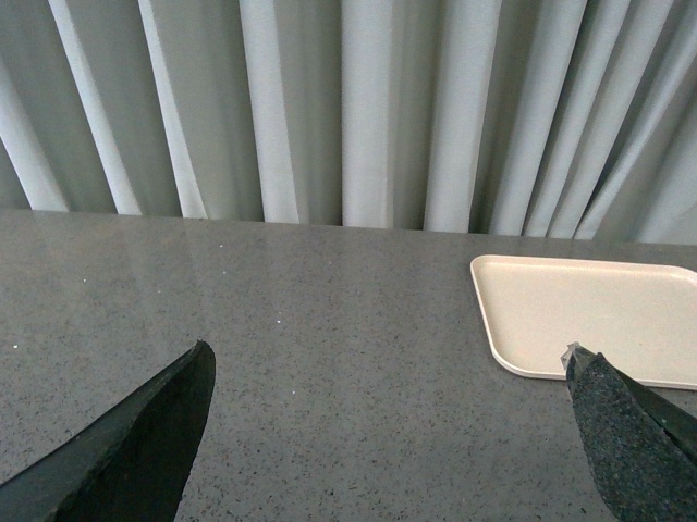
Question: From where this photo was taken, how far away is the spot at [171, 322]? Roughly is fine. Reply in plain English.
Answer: Depth: 0.49 m.

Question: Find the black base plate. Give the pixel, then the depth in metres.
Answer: I don't see the black base plate anywhere in the frame.

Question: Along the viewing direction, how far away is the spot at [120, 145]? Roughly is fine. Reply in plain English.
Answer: 0.65 m.

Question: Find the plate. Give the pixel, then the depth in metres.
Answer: [595, 317], 0.50 m

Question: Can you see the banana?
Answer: No

